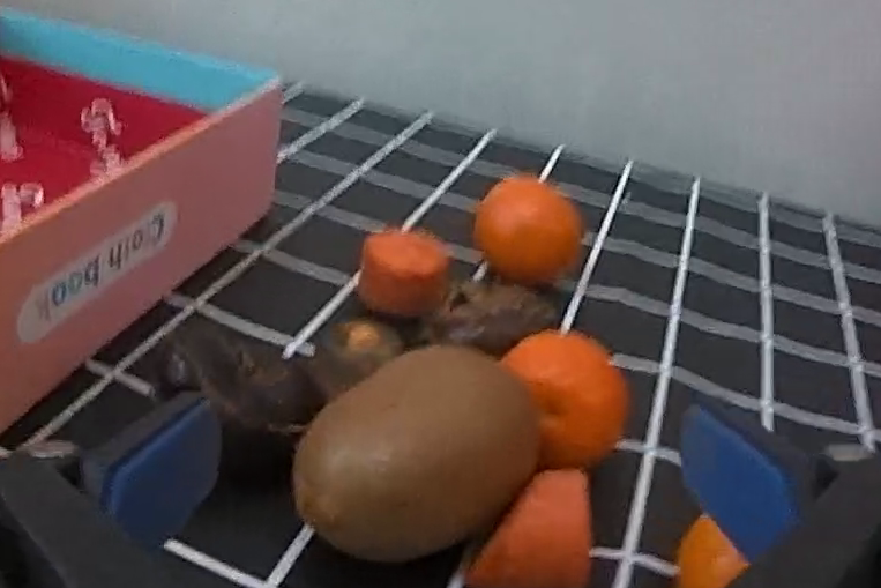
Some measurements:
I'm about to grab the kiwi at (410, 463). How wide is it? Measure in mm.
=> 57 mm.
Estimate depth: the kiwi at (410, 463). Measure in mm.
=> 177 mm.
